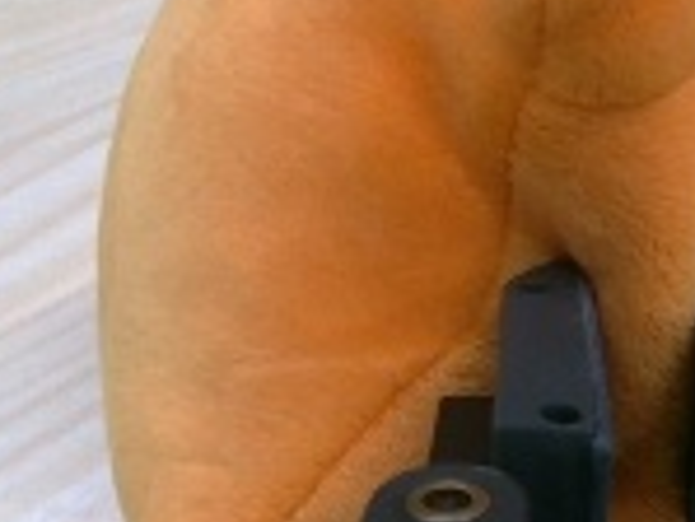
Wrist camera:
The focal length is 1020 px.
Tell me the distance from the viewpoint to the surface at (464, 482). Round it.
7 cm.

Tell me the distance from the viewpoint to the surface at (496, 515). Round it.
7 cm.

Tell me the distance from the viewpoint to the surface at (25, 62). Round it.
27 cm.

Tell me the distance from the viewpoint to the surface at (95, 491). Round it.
19 cm.

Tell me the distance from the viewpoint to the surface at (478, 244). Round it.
10 cm.

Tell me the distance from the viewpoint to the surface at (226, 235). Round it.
11 cm.

